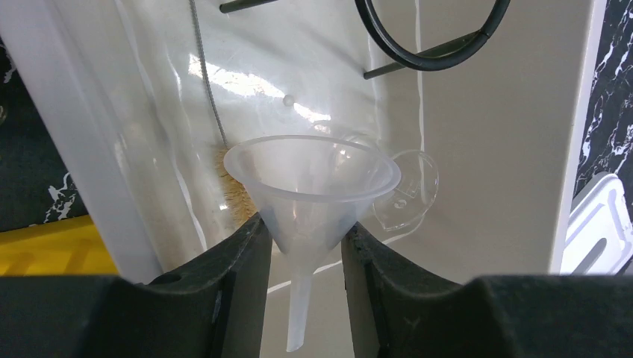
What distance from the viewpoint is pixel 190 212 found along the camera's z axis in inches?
9.30

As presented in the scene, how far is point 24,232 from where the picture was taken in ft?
0.661

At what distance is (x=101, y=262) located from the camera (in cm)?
21.4

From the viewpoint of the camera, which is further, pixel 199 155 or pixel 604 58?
pixel 604 58

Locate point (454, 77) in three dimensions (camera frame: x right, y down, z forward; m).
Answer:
(0.095, -0.069, 0.212)

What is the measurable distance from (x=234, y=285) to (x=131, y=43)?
0.178 meters

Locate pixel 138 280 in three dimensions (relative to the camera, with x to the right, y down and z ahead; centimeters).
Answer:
(-5.2, 3.0, 9.6)

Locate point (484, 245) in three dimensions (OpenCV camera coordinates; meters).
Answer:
(0.122, 0.045, 0.226)

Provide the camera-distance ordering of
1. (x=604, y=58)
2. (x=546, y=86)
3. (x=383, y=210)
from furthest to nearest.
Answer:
(x=604, y=58)
(x=383, y=210)
(x=546, y=86)

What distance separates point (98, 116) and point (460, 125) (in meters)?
0.209

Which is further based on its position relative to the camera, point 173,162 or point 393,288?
point 173,162

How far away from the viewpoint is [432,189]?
261mm

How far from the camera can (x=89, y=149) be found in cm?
8.2

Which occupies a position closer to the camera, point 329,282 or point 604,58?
point 329,282

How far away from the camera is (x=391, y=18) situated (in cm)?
23.7

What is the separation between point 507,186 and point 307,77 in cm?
15.5

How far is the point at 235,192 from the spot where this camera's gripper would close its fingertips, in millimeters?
111

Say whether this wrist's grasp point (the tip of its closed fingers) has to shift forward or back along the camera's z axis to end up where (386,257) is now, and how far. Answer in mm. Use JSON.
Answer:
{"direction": "back", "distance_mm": 56}

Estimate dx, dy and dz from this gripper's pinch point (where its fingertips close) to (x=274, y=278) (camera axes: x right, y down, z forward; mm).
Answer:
(-26, 57, 100)

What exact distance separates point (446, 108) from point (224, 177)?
6.56 inches

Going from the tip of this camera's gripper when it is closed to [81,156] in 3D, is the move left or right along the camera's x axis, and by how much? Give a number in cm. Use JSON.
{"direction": "left", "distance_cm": 5.6}

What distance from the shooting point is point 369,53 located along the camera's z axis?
25.5cm

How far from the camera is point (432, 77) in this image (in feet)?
0.746

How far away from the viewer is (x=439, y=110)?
0.760ft

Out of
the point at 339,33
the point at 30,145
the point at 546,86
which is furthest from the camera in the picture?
the point at 339,33

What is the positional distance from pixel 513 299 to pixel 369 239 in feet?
0.259

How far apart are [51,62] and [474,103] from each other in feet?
0.688
